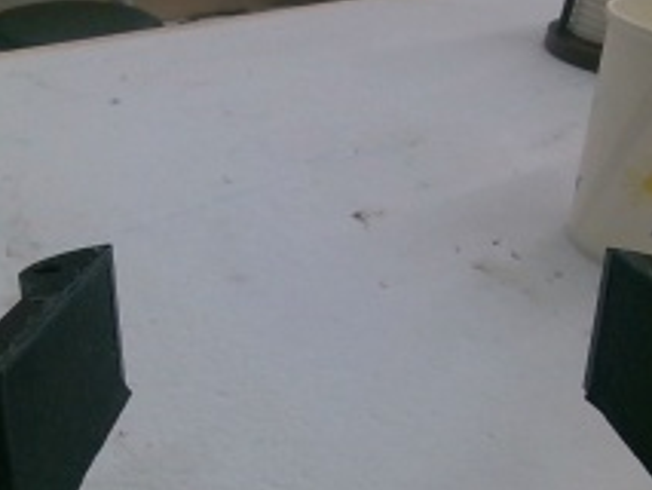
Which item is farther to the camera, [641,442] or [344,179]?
[344,179]

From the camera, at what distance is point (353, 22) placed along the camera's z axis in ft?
1.61

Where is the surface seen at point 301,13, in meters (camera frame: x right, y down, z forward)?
(-0.019, -0.172, 0.504)

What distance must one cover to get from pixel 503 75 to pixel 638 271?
342mm

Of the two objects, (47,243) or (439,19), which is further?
(439,19)

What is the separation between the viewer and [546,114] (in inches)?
14.34

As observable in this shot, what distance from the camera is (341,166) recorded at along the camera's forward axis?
292 millimetres

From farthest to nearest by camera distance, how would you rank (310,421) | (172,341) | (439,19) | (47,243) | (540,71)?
1. (439,19)
2. (540,71)
3. (47,243)
4. (172,341)
5. (310,421)

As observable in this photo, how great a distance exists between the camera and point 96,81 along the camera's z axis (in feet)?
1.18

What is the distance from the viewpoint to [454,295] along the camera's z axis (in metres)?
0.22

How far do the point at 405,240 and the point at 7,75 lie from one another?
249 mm

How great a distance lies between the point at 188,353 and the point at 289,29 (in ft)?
1.09

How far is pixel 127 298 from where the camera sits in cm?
20.4

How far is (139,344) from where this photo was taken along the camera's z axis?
7.38 inches

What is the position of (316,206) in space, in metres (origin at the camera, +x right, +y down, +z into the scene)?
(-0.004, -0.015, 0.261)

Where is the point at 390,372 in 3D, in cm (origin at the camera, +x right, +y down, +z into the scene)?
(1.8, 3.6, 18.6)

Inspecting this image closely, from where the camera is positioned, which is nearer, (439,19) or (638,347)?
(638,347)

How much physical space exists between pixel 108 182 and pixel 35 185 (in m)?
0.03

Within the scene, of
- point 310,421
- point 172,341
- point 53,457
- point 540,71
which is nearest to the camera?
point 53,457

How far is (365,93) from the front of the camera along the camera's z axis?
372 millimetres

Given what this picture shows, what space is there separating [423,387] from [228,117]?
0.636 feet

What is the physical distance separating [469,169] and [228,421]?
0.18 meters

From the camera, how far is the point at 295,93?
362 mm
